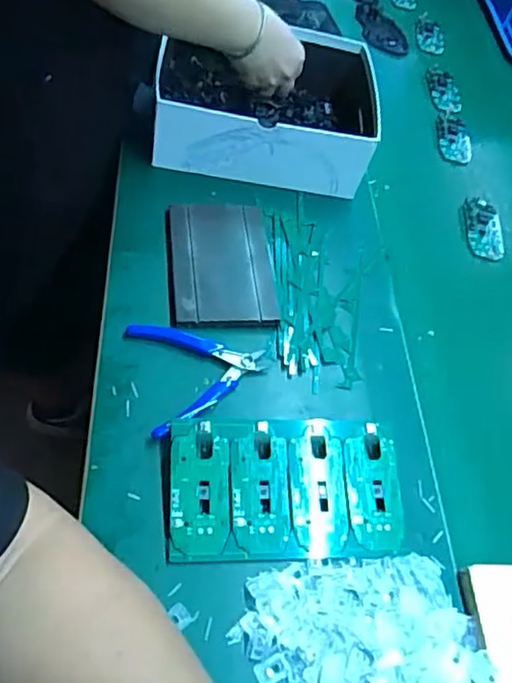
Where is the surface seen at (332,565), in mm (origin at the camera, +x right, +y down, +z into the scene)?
(59, 170, 477)

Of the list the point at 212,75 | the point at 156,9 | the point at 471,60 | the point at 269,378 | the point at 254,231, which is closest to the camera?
the point at 156,9

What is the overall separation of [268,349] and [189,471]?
0.142 metres

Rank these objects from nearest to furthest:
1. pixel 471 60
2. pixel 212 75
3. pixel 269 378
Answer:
1. pixel 269 378
2. pixel 212 75
3. pixel 471 60

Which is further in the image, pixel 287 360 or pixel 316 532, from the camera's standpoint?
pixel 287 360

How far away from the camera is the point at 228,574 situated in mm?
460

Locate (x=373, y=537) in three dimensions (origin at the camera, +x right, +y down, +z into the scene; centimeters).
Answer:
(9.3, 15.4, 49.4)

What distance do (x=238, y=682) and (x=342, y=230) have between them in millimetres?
450

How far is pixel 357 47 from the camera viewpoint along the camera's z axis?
0.732 m

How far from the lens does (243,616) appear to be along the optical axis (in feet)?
1.469

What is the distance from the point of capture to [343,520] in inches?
19.46

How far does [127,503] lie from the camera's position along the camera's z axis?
1.568 ft

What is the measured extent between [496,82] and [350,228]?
2.121 feet

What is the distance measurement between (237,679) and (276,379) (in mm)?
237

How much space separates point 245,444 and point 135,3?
35.9cm

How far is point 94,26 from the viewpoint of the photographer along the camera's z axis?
1.778ft

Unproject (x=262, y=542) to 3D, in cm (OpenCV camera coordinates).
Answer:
(0.5, 15.2, 47.4)

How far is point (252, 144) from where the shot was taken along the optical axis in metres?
0.633

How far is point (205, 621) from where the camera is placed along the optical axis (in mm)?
443

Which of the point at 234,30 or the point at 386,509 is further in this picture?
the point at 234,30

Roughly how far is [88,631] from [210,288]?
312 mm

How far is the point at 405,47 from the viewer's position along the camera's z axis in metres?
0.930

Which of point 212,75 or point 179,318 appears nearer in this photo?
point 179,318
